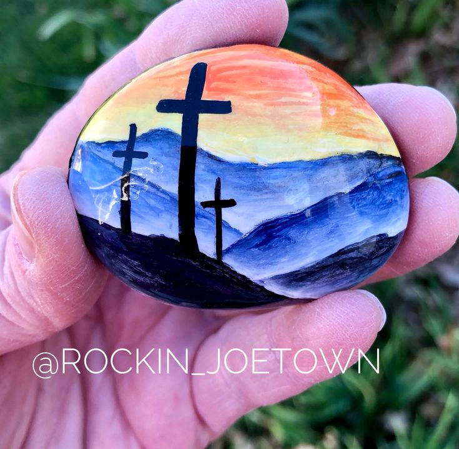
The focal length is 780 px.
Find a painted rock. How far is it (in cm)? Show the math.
Pixel: (238, 180)
Endpoints: (69, 175), (406, 187)
Span in pixels = √((406 - 69)² + (187 - 175)²) = 337 px
Actual span ≈ 6.4 cm
Distance = focal length × actual span / span in pixels = 780 × 6.4 / 337 = 14.8 cm
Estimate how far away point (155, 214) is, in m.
0.146
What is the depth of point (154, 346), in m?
0.189
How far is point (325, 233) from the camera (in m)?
0.146
